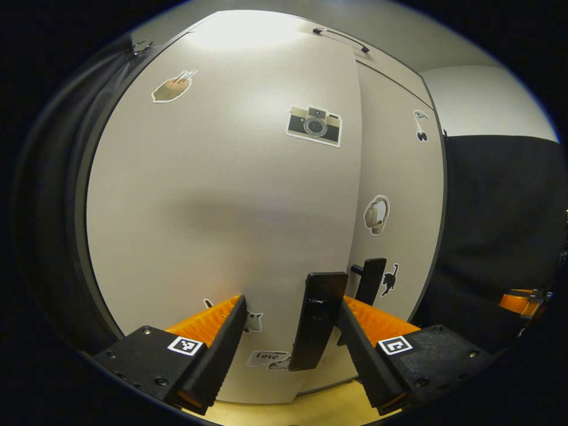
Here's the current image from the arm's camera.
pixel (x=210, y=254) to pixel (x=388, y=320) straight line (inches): 5.1
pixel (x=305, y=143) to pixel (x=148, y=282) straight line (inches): 6.9
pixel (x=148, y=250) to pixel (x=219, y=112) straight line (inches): 5.0
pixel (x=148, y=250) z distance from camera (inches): 4.4
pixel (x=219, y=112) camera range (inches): 4.6
